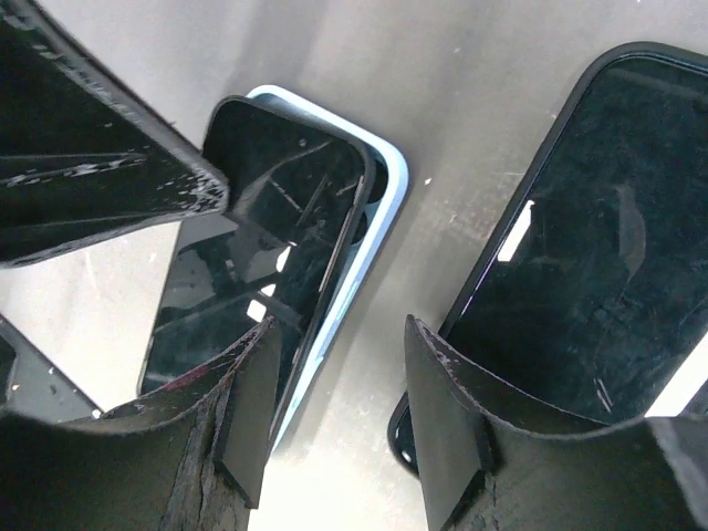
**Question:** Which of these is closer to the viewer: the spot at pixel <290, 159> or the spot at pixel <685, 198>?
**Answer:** The spot at pixel <685, 198>

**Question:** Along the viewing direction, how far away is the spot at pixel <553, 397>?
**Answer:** Approximately 0.131 m

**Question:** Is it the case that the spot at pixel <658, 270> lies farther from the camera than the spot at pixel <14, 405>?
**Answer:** Nope

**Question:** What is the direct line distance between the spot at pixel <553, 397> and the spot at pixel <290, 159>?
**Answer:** Approximately 0.118 m

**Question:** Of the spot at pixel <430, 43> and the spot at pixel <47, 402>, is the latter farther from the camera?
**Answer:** Yep

